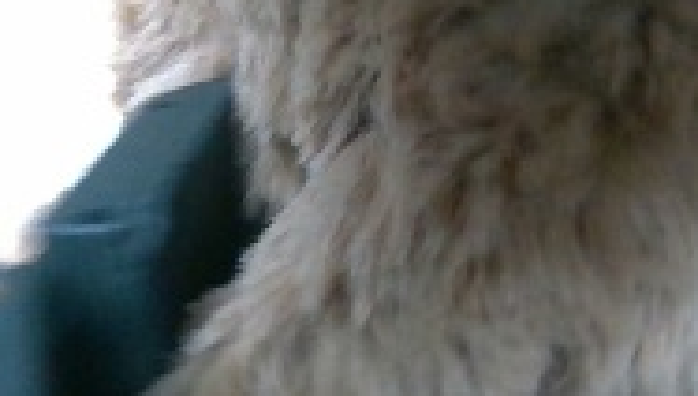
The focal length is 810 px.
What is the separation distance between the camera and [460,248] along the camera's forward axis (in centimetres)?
7.2

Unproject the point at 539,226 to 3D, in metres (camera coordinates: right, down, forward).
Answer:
(0.017, 0.003, 0.072)

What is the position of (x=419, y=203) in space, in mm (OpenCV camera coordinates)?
(7, 0, 73)

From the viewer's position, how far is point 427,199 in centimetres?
7.3

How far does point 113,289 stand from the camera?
7.4 cm

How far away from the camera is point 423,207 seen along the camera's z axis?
73mm

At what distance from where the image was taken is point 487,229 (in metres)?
0.072

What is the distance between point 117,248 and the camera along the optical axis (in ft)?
0.240

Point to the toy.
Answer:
(513, 61)

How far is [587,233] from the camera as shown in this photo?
72 mm

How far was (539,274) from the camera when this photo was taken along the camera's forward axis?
0.234 ft
